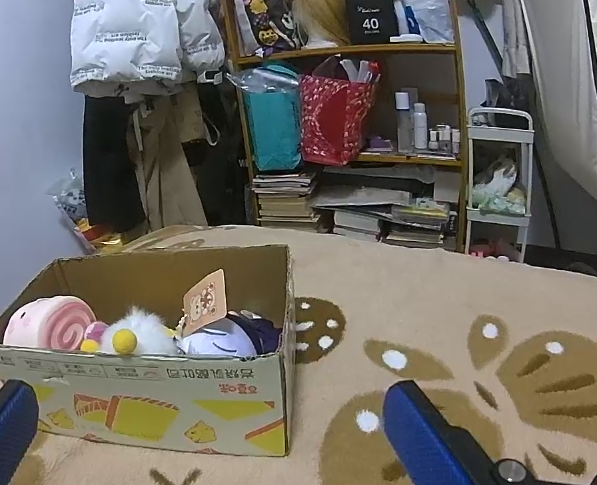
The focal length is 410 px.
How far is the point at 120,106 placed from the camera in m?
1.142

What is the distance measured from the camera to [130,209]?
1.256 metres

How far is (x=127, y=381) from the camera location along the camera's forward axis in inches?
9.84

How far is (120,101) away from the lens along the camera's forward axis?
1136 mm

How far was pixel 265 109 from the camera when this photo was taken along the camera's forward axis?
1168mm

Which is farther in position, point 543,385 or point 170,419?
point 543,385

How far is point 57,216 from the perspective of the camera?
4.184 ft

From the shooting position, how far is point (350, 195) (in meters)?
1.295

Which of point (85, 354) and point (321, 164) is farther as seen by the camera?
point (321, 164)

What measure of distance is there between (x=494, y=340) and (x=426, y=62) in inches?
43.22

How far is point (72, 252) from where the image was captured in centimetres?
135.4

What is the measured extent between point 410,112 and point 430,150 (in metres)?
0.128

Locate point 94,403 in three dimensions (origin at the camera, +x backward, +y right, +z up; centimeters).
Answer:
(-26.5, -14.9, -12.2)

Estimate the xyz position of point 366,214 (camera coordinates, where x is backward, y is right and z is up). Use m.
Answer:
(-1.289, 0.215, 0.087)

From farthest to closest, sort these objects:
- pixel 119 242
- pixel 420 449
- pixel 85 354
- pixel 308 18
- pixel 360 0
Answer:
pixel 119 242 → pixel 308 18 → pixel 360 0 → pixel 85 354 → pixel 420 449

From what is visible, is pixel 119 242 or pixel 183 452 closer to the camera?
pixel 183 452

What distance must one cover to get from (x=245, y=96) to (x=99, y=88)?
0.431 m

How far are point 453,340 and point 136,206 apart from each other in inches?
44.52

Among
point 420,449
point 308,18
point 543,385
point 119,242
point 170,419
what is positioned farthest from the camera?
point 119,242

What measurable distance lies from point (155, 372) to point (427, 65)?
4.261ft

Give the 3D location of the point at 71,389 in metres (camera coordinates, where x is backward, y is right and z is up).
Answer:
(-0.259, -0.166, -0.111)

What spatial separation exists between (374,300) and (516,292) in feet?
0.632

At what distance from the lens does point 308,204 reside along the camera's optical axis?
1.307 metres
